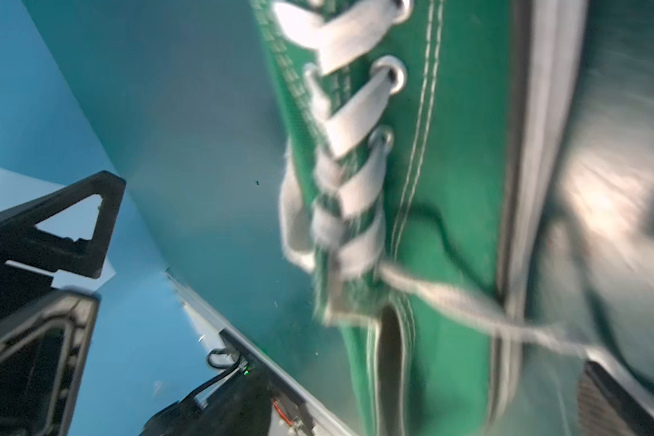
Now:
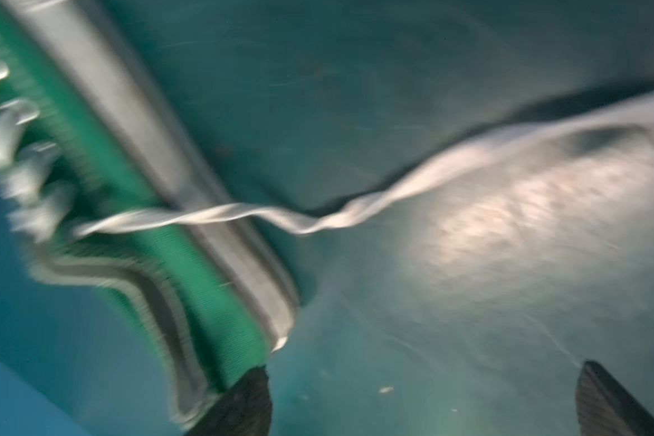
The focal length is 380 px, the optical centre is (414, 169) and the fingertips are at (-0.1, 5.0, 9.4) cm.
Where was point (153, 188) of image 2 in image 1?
[503, 275]
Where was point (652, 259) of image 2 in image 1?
out of view
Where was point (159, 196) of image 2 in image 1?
[500, 283]
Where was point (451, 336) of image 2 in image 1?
out of view
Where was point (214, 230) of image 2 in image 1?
[513, 347]
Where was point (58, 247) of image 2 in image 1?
[357, 292]
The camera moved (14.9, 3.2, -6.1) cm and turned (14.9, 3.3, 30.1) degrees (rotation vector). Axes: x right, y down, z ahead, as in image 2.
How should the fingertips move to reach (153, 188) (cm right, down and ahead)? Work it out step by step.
In image 1: (503, 275)
Lens distortion: small
Corrected for the turn = (503, 275) rotated by (-14.9, -3.3, -30.1) degrees = (559, 324)
Disparity in x = 559 - 153 = 406 px
Pixels from centre = 559 - 414 = 145 px
Depth = (focal length * move right - pixels from centre * move ahead) / disparity = (380 * 14.9 - 145 * (-6.1)) / 406 = (5662 - (-884.5)) / 406 = 6546.5 / 406 = 16.1 cm
Right of the camera = (x - centre x) * depth / focal length = (153 - 414) * 16.1 / 380 = -11.1 cm
Down from the camera = (y - centre y) * depth / focal length = (188 - 169) * 16.1 / 380 = 0.8 cm
From the fingertips = (right, down, depth) - fingertips = (-11.1, 0.8, 16.1) - (-0.1, 5.0, 9.4) = (-11.0, -4.2, 6.7) cm
Would closing now pinch that exact spot? no
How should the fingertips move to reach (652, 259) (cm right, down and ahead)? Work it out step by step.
In image 1: out of view, so can't triangulate
Depth ~ 13.2 cm
Right of the camera ~ 8.3 cm
Down from the camera ~ 2.9 cm
From the fingertips = (right, down, depth) - fingertips = (8.3, 2.9, 13.2) - (-0.1, 5.0, 9.4) = (8.4, -2.1, 3.8) cm
Would closing now pinch that exact spot? no
